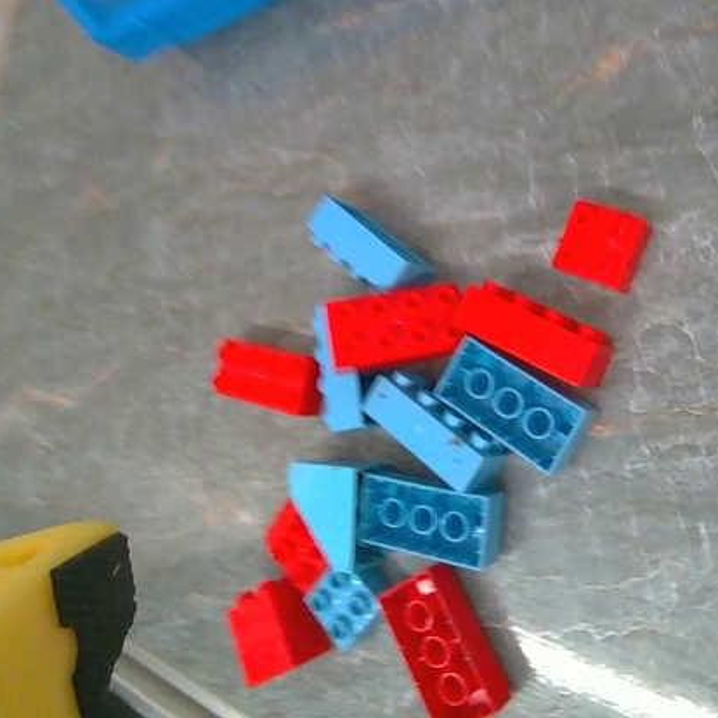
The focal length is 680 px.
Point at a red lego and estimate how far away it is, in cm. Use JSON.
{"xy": [462, 680], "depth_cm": 28.7}
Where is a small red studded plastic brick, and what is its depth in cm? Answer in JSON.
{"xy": [399, 328], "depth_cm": 31.2}
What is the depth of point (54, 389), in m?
0.48
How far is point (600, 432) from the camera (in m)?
0.29
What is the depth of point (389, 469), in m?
0.33
